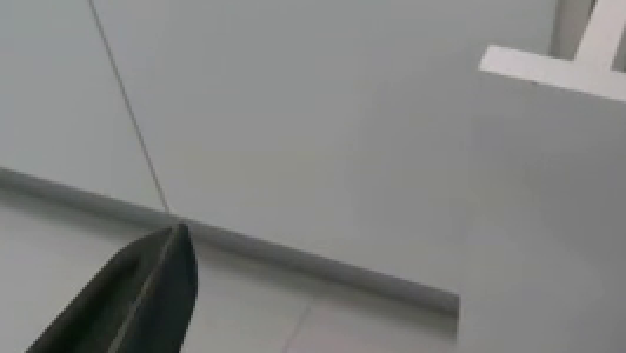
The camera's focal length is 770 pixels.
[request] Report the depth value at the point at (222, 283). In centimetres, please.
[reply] Around 92.6 cm.
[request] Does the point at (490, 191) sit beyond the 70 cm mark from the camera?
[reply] Nope
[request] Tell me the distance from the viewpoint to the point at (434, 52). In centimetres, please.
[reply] The camera is 57.6 cm from the point at (434, 52).
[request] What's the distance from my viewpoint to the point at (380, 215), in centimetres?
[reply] Close to 71.8 cm.
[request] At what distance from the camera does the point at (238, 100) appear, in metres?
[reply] Estimated at 0.698 m.
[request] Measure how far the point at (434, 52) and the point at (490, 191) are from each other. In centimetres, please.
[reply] The distance is about 25.3 cm.
